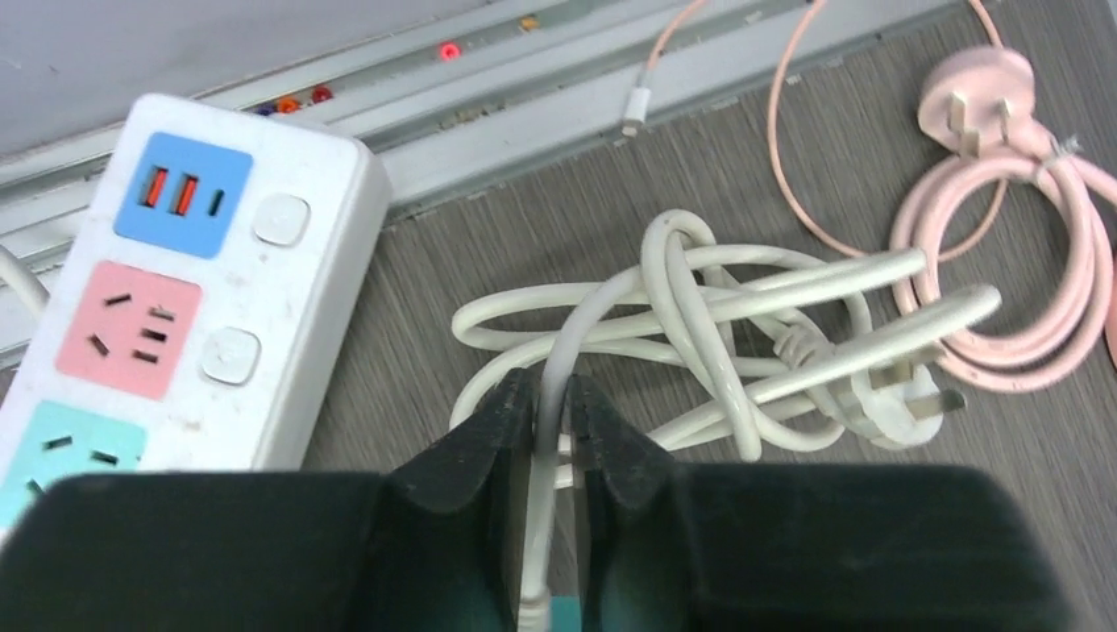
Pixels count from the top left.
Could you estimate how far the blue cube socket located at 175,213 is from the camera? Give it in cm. About 16.6 centimetres.
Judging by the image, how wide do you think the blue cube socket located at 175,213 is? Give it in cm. Around 3.3 centimetres, I'd say.
